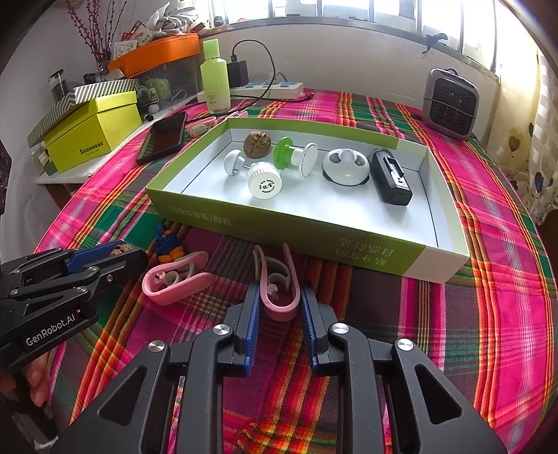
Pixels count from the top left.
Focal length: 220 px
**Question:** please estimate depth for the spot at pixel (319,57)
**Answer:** The range from the camera to the spot at pixel (319,57) is 43.1 centimeters.

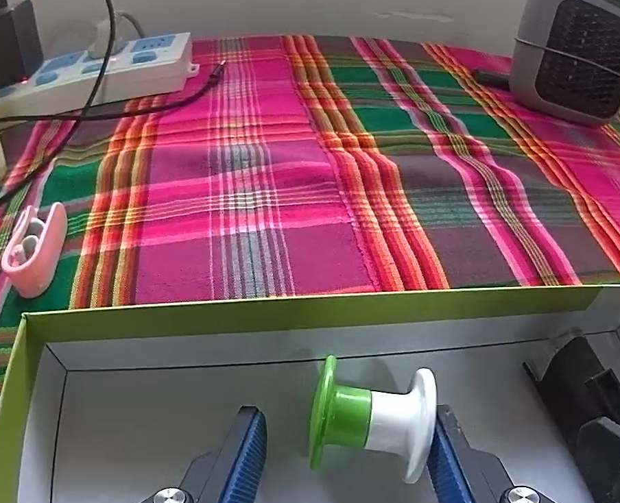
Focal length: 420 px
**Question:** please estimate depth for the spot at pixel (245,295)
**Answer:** The range from the camera to the spot at pixel (245,295) is 16.0 centimeters.

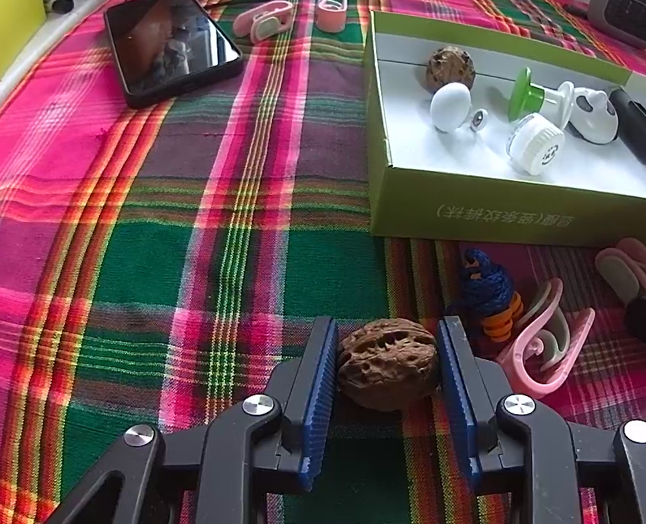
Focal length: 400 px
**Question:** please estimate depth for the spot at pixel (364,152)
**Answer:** The range from the camera to the spot at pixel (364,152) is 17.9 centimeters.

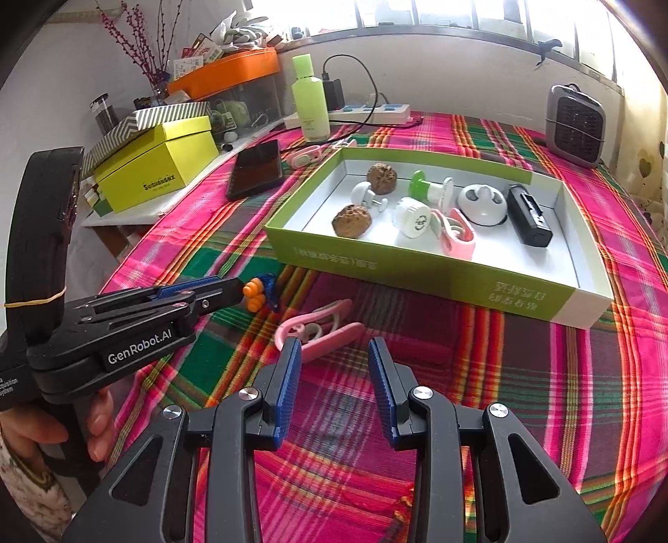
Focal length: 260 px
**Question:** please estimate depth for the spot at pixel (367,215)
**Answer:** The range from the camera to the spot at pixel (367,215) is 18.2 centimeters.

